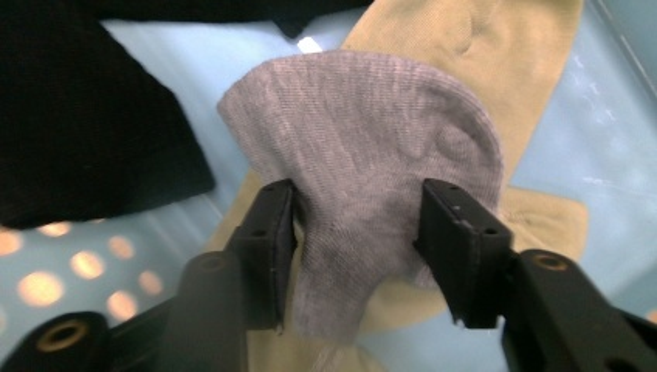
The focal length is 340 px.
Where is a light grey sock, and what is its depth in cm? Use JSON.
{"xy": [357, 123], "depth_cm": 9.6}
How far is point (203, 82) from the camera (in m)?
0.124
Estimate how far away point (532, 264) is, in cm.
6.5
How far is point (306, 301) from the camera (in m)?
0.103
